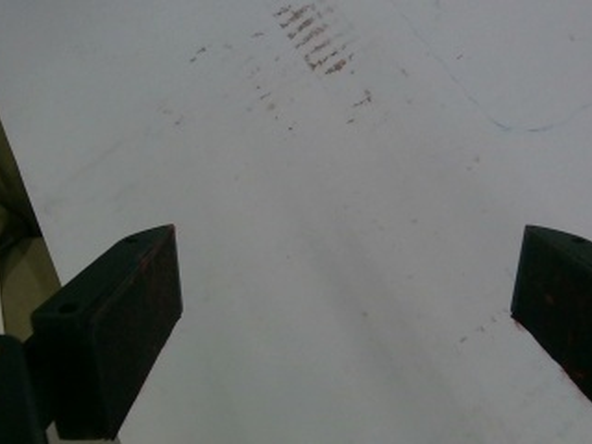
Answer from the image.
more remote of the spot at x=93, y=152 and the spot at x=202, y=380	spot at x=93, y=152
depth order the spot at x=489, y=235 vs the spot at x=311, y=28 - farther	spot at x=311, y=28
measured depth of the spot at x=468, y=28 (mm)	254
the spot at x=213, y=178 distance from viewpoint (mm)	259
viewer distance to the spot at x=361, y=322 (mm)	222
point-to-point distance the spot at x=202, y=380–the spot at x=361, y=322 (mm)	96
